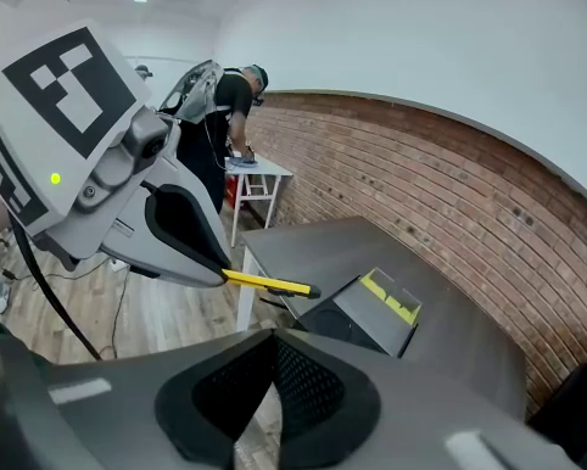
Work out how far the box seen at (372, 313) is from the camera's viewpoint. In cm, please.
41.0 cm.
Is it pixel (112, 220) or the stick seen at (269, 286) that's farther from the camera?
The stick seen at (269, 286).
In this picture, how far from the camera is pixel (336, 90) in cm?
98.1 cm.
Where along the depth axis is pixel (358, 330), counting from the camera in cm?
34.8 cm.
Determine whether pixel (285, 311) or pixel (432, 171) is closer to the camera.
Pixel (432, 171).
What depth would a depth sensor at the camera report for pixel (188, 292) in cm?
112.6 cm.
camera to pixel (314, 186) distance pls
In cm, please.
140.3 cm.
